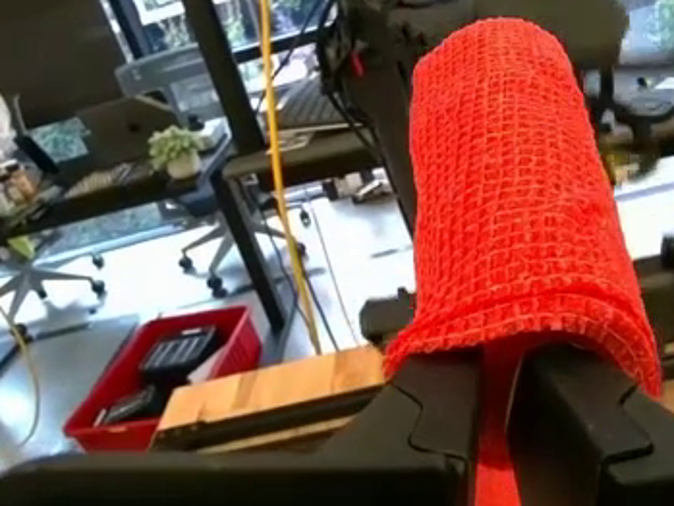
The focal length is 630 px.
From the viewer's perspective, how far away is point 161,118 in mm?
2109

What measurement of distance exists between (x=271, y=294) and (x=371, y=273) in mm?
449

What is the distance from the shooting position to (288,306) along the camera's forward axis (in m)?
2.565

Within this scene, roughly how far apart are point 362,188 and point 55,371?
1680 millimetres

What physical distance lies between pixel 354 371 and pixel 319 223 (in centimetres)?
250.1

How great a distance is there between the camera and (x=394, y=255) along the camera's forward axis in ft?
8.923

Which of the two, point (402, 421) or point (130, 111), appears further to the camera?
point (130, 111)

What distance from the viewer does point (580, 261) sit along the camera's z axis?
8.9cm

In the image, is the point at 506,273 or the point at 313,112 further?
the point at 313,112

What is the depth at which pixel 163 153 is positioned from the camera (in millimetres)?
1837

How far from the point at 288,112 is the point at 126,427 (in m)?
1.307

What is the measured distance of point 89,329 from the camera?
2.986m

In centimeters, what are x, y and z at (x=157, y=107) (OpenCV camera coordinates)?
(-57.7, -47.8, 210.8)

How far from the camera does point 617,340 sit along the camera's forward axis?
0.083 m

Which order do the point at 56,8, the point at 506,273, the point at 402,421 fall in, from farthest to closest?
1. the point at 56,8
2. the point at 506,273
3. the point at 402,421

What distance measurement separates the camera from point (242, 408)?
799 mm

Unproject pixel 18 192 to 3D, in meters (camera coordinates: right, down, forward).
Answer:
(-1.010, -0.198, 2.132)

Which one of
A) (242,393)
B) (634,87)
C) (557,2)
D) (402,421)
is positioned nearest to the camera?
(402,421)

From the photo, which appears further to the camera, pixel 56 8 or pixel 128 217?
pixel 128 217

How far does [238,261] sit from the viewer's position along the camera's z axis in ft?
9.935

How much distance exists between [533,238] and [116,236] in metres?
3.693

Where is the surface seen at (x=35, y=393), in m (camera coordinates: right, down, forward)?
(-1.171, 0.548, 2.636)

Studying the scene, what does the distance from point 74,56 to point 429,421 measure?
345.4 centimetres
